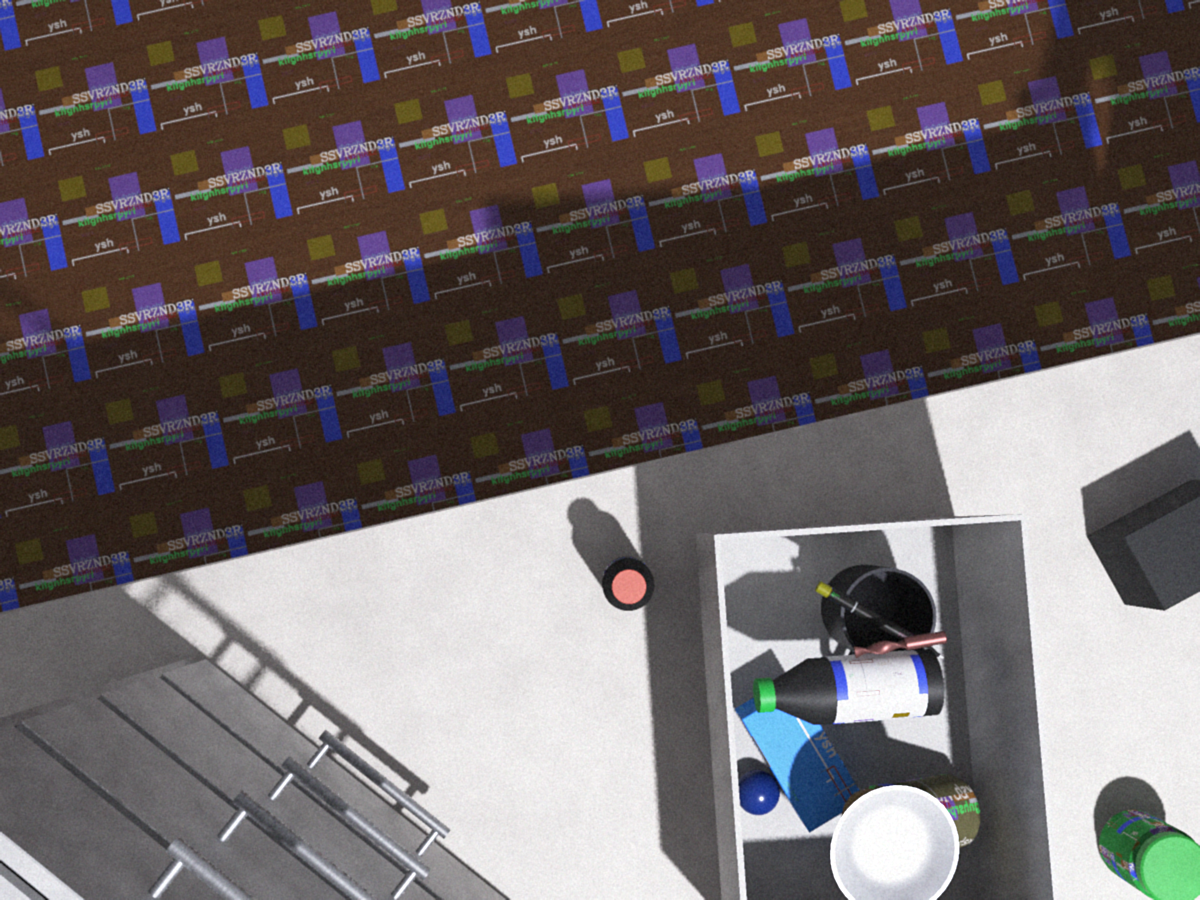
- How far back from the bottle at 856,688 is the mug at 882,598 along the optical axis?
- about 0.17 m
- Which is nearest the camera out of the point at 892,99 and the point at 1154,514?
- the point at 1154,514
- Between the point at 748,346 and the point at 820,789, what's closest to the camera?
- the point at 820,789
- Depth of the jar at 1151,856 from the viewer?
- about 1.18 m
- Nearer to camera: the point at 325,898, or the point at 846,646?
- the point at 325,898
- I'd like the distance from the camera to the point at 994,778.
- about 1.21 m
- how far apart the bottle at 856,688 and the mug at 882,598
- about 0.19 m
